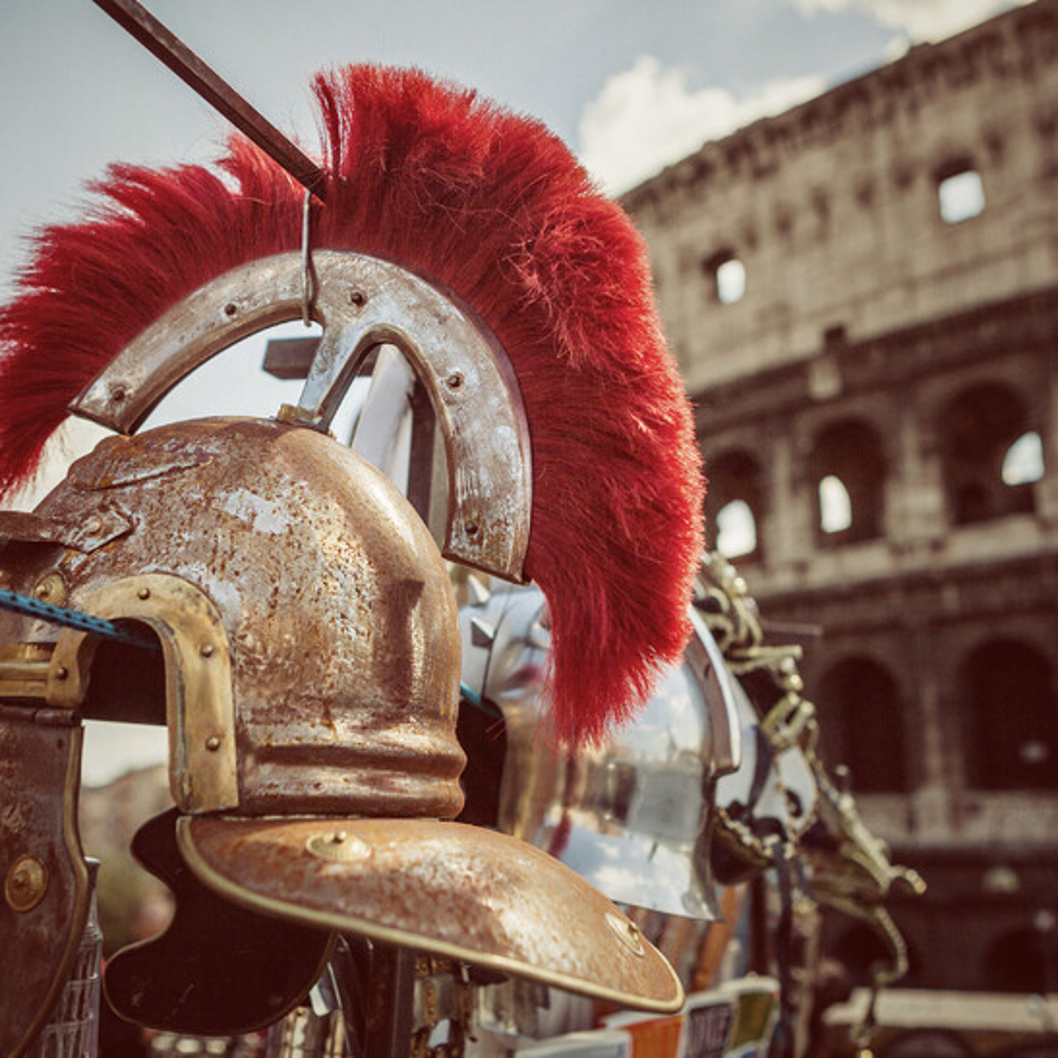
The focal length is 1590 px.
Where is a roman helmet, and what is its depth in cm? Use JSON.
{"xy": [608, 782], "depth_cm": 108.6}
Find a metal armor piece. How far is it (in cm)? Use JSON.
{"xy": [434, 898], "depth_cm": 64.4}
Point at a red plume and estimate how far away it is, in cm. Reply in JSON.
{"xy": [482, 252], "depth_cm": 84.1}
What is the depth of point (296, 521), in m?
0.733
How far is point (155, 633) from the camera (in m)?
0.717
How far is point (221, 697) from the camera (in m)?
0.694
